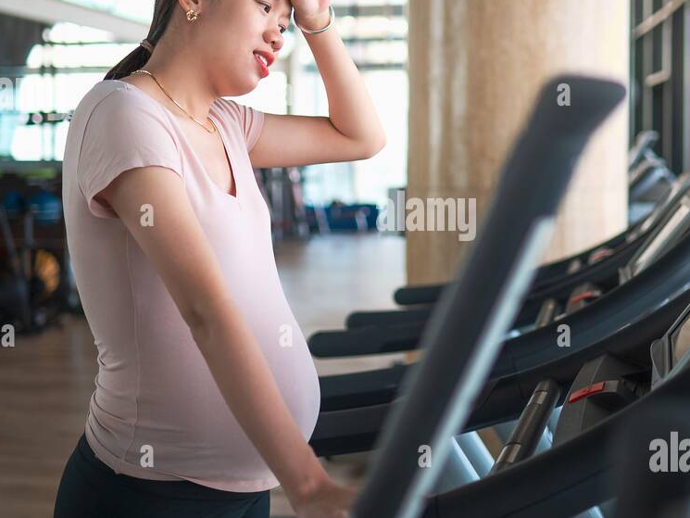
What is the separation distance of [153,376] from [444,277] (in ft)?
11.0

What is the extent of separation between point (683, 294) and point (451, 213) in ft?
8.95

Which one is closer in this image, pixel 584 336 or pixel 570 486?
pixel 570 486

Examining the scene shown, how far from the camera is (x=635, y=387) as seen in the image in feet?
4.79

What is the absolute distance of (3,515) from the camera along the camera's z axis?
354 centimetres

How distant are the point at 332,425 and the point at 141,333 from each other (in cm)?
42

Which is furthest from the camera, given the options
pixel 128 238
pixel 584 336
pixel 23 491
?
pixel 23 491

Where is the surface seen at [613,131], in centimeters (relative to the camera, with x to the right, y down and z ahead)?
(112, -54, 426)

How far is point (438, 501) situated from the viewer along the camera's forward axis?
35.0 inches

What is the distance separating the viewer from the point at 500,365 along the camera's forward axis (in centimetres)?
181

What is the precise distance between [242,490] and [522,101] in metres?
3.14

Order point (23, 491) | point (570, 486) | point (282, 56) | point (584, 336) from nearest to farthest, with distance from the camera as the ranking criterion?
point (570, 486) → point (584, 336) → point (23, 491) → point (282, 56)

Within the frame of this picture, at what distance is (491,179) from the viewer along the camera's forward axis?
4.22 meters

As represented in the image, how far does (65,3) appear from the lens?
10.4m

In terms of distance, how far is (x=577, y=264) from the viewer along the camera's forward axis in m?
3.25

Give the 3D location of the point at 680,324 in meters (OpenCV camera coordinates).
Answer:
(0.42, 0.08, 1.27)

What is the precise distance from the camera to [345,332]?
2.42 m

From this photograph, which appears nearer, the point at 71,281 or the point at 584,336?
the point at 584,336

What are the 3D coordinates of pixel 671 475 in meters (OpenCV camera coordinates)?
(0.18, 0.12, 0.55)

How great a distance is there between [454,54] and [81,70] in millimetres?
7113

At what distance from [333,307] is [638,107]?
481cm

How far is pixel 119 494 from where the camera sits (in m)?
1.21

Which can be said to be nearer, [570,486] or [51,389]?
[570,486]
